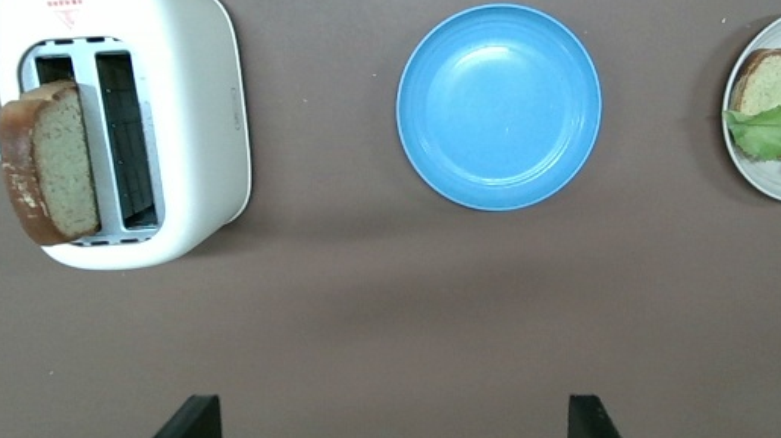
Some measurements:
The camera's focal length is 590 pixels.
[request] Does the toaster lie within pixel columns 0 to width / 2?
[reply] yes
[request] Coming at the toaster from the side nearest the gripper: is that from the right or left in the image?
[reply] right
